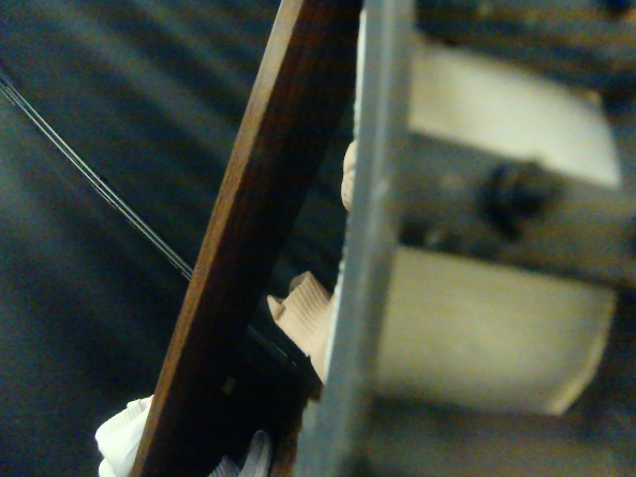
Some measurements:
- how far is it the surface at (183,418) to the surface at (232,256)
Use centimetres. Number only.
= 17.6
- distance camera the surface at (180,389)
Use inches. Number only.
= 10.7
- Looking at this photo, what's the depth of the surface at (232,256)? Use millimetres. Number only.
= 228
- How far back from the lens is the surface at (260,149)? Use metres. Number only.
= 0.196
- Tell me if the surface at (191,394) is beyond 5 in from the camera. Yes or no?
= yes
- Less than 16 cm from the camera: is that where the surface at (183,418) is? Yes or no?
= no
